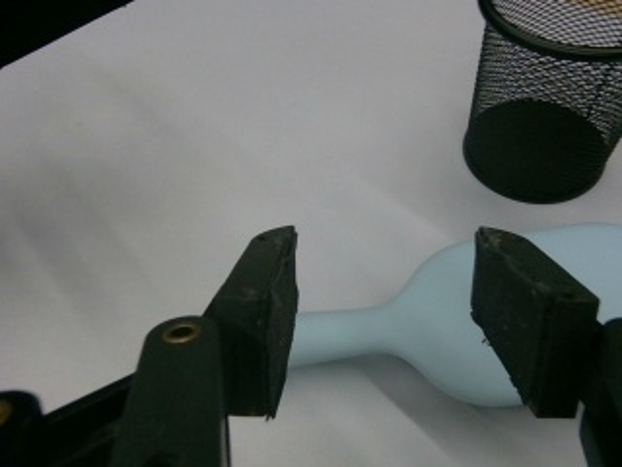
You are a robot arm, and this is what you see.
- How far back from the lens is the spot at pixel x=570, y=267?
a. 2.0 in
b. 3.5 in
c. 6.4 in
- c
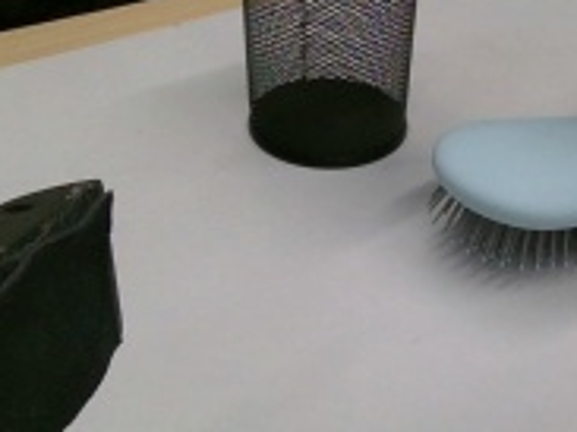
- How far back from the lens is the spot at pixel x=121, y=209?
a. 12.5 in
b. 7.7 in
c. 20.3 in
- a
